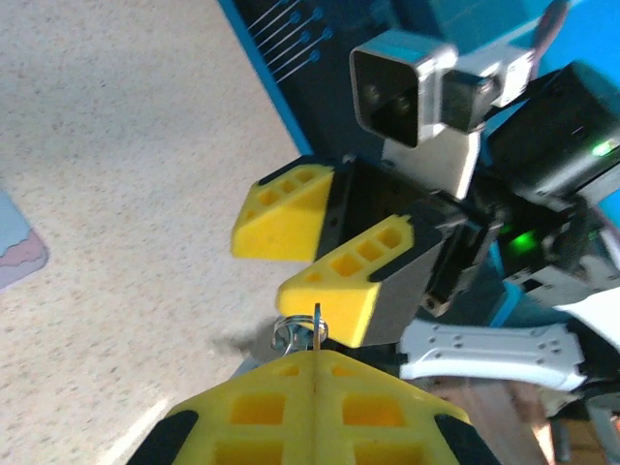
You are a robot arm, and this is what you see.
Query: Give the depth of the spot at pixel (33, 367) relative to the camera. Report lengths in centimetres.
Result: Around 29.4 centimetres.
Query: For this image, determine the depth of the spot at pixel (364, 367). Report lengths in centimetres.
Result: Around 7.9 centimetres.
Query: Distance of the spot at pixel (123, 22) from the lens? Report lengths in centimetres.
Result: Around 47.2 centimetres.
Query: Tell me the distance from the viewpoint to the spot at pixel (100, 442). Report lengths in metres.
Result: Around 0.313 metres.
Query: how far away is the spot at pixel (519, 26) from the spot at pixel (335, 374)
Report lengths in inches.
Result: Around 25.4 inches.
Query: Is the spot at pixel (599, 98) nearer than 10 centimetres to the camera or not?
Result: No.
